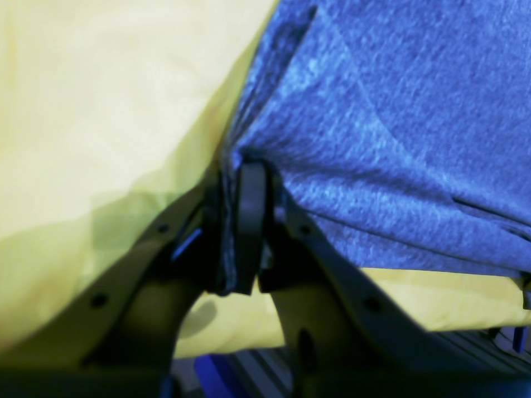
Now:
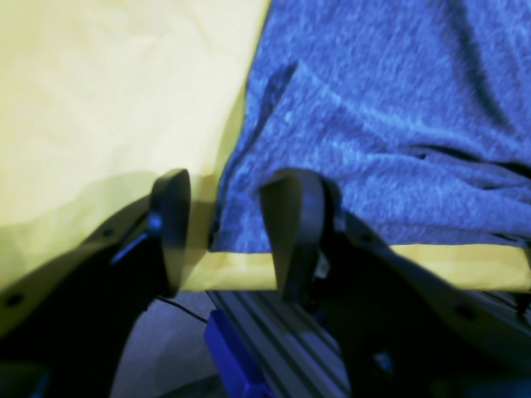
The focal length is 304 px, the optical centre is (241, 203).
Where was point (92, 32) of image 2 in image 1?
[181, 85]
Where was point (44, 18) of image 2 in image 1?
[133, 67]
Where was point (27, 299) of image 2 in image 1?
on the gripper
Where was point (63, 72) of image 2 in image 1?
[143, 127]
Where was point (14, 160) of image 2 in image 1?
[73, 222]
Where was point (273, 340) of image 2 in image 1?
[275, 382]
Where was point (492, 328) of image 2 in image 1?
on the gripper
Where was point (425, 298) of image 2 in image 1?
on the gripper
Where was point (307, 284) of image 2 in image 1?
on the gripper
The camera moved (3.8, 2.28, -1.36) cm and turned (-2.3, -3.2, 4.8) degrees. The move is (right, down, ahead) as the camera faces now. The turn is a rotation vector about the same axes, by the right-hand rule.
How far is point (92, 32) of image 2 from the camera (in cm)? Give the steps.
Same point in image 1: (181, 85)
Lens distortion: small
Without the rotation = (181, 85) rotated by (2.3, 3.2, -4.8) degrees = (187, 77)
Shift in x = 187 - 92 = 95 px
Pixels from centre = 187 - 241 = -54 px
Depth = (focal length × move right - pixels from centre × move ahead) / shift = (304 × 3.8 - (-54) × (-1.36)) / 95 = (1155.2 - 73.44) / 95 = 1081.76 / 95 = 11.4 cm
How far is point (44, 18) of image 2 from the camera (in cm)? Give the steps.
Same point in image 1: (133, 67)
Lens distortion: small
Without the rotation = (133, 67) rotated by (2.3, 3.2, -4.8) degrees = (139, 64)
Shift in x = 139 - 44 = 95 px
Pixels from centre = 139 - 241 = -102 px
Depth = (focal length × move right - pixels from centre × move ahead) / shift = (304 × 3.8 - (-102) × (-1.36)) / 95 = (1155.2 - 138.72) / 95 = 1016.48 / 95 = 10.7 cm
